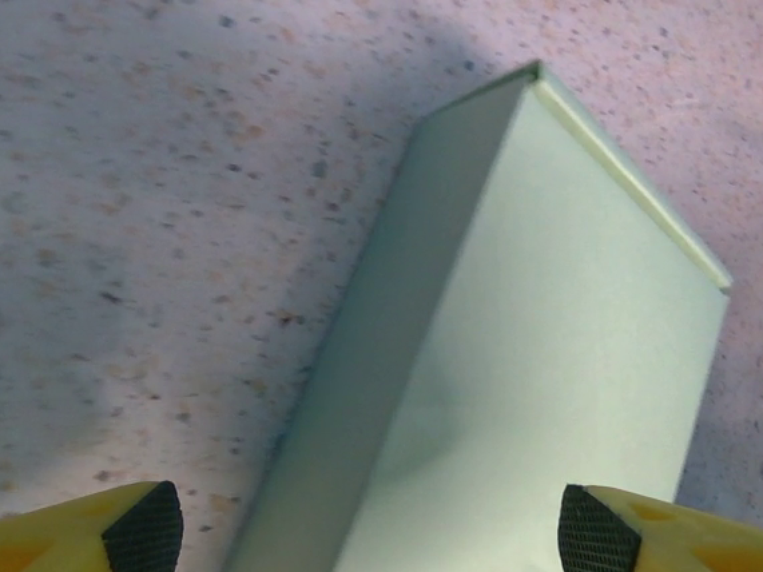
what sideways move puts the gripper in line with the box at (524, 374) (cm)?
=> 3.4 right
how much up/down does the arm need to go, in the gripper's frame, to face the box at (524, 374) straight on
Use cm.
=> 1.0 up
